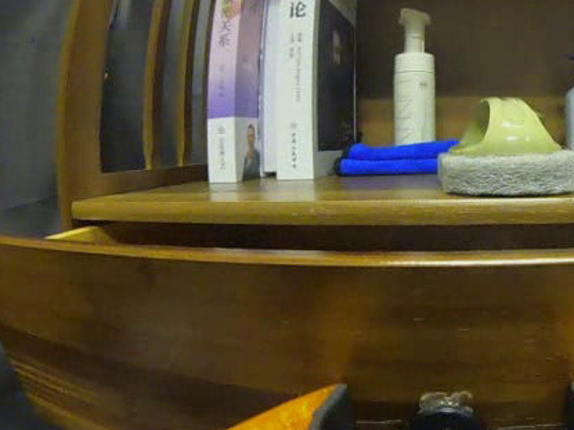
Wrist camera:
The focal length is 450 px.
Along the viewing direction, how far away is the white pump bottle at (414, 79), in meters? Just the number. 0.423
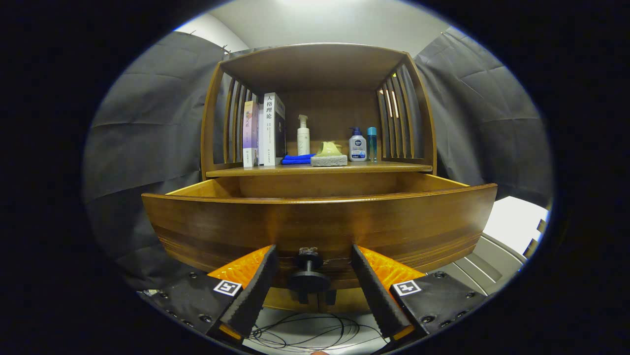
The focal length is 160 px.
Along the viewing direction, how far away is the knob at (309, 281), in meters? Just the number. 0.109
